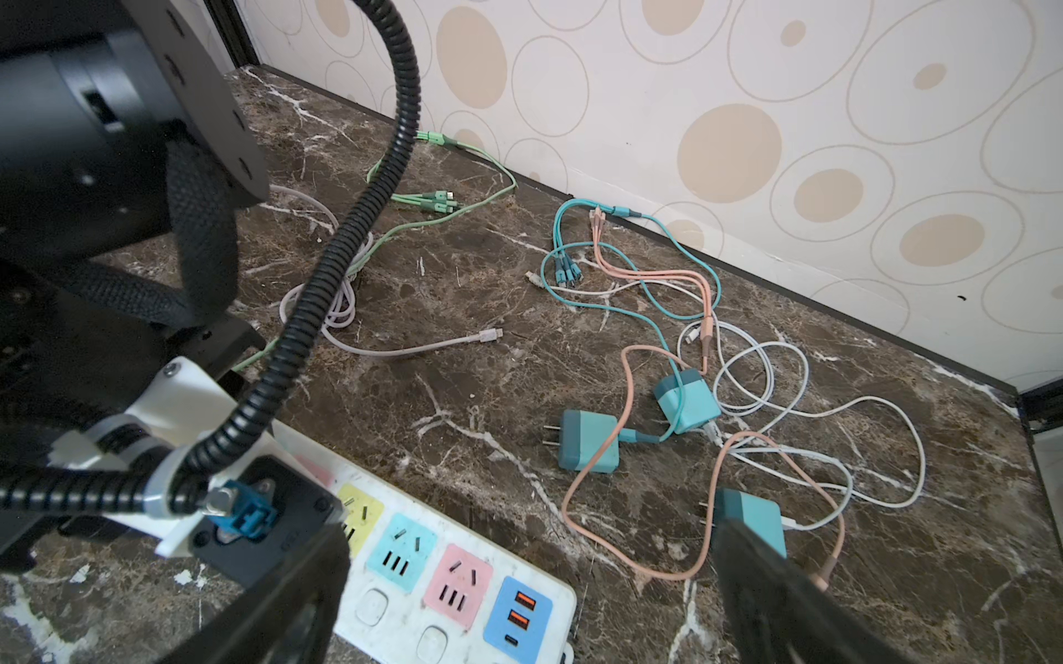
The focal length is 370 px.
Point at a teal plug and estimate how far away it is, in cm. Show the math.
Location: (699, 413)
Endpoints: (664, 412), (709, 387)
Size in pixels = sqrt((709 - 664)^2 + (412 - 387)^2) = 51 px
True size ≈ 4.6 cm
Depth = focal length * true size / size in pixels = 370 * 4.6 / 51 = 33.4 cm
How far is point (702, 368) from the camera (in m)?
0.374
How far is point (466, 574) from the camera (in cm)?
23.8
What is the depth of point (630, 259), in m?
0.451
